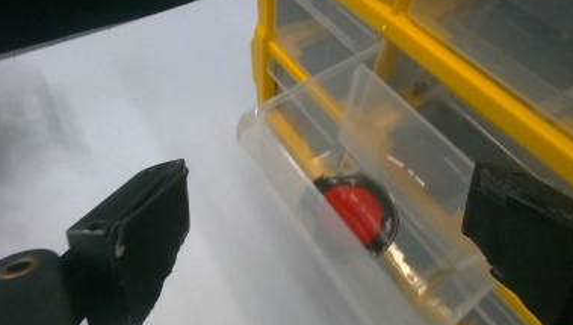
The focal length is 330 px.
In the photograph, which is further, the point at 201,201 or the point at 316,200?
the point at 201,201

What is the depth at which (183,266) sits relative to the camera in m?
0.309

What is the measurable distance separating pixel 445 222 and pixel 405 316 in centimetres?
8.3

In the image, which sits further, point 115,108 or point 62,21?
point 62,21

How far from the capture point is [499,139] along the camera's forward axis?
156 mm

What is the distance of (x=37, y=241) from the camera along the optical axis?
31.9 centimetres

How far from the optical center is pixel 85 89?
1.397ft

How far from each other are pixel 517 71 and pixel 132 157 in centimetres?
36.2

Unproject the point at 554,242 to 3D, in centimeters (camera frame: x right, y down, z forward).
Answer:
(5.0, 1.5, 6.1)

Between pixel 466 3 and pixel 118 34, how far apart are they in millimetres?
492

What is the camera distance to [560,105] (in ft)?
0.417

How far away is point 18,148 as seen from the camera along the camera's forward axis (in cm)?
37.6

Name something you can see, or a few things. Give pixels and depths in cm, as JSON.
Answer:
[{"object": "open drawer", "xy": [366, 227], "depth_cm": 20.3}]

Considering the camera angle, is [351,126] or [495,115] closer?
[495,115]

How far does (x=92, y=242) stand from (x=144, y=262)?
0.044 ft

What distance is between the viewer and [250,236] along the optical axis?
326mm

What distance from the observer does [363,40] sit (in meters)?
0.187

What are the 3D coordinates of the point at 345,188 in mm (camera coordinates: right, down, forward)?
(39, 17, 215)
